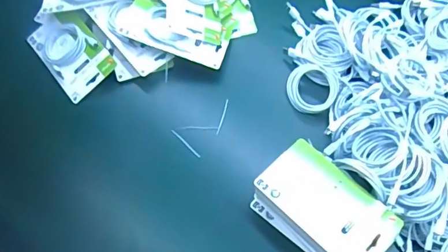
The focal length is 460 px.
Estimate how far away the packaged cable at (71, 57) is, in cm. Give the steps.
Edges: (45, 15), (97, 85)
Actual size ~ 15.1 cm
Apparent size = sqrt((97 - 45)**2 + (85 - 15)**2) = 87 px
Distance = focal length * actual size / apparent size = 460 * 15.1 / 87 = 79.8 cm
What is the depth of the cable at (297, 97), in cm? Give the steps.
Edges: (285, 87), (339, 87)
Actual size ~ 8.7 cm
Apparent size = 339 - 285 = 54 px
Distance = focal length * actual size / apparent size = 460 * 8.7 / 54 = 74.1 cm
